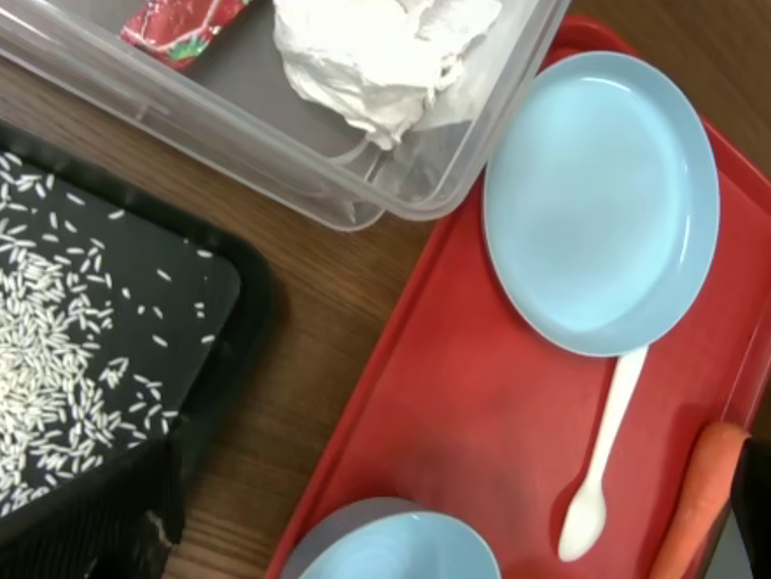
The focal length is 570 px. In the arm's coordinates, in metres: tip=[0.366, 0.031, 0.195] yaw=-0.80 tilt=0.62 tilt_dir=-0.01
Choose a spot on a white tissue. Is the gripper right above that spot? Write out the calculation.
White tissue: at (375, 42)
Spot straight below the gripper: (274, 321)
Offset right in the picture: about 0.032 m
Offset up in the picture: about 0.124 m
Picture right, in the arm's axes = (cos(yaw), sin(yaw)) = (cos(-0.80), sin(-0.80)) = (0.697, -0.717)
Picture up, in the arm's axes = (-sin(yaw), cos(yaw)) = (0.717, 0.697)
Move = offset right * picture right + offset up * picture up = 0.032 * (0.697, -0.717) + 0.124 * (0.717, 0.697) = (0.111, 0.063) m
Goal = tip + move = (0.366, 0.031) + (0.111, 0.063) = (0.477, 0.094) m
Length of the move = sqrt(0.111^2 + 0.063^2) = 0.128 m
Lined up (within 0.02 m)? 0.128 >= 0.02, so no
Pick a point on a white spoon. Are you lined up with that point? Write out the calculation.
White spoon: at (584, 525)
Spot straight below the gripper: (274, 321)
Offset right in the picture: about 0.192 m
Offset up in the picture: about -0.141 m
Picture right, in the arm's axes = (cos(yaw), sin(yaw)) = (cos(-0.80), sin(-0.80)) = (0.697, -0.717)
Picture up, in the arm's axes = (-sin(yaw), cos(yaw)) = (0.717, 0.697)
Move = offset right * picture right + offset up * picture up = 0.192 * (0.697, -0.717) + (-0.141) * (0.717, 0.697) = (0.033, -0.236) m
Goal = tip + move = (0.366, 0.031) + (0.033, -0.236) = (0.399, -0.205) m
Length of the move = sqrt(0.033^2 + (-0.236)^2) = 0.238 m
Lined up (within 0.02 m)? 0.238 >= 0.02, so no
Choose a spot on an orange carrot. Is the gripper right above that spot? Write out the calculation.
Orange carrot: at (703, 494)
Spot straight below the gripper: (274, 321)
Offset right in the picture: about 0.286 m
Offset up in the picture: about -0.134 m
Picture right, in the arm's axes = (cos(yaw), sin(yaw)) = (cos(-0.80), sin(-0.80)) = (0.697, -0.717)
Picture up, in the arm's axes = (-sin(yaw), cos(yaw)) = (0.717, 0.697)
Move = offset right * picture right + offset up * picture up = 0.286 * (0.697, -0.717) + (-0.134) * (0.717, 0.697) = (0.103, -0.298) m
Goal = tip + move = (0.366, 0.031) + (0.103, -0.298) = (0.469, -0.267) m
Length of the move = sqrt(0.103^2 + (-0.298)^2) = 0.315 m
Lined up (within 0.02 m)? 0.315 >= 0.02, so no
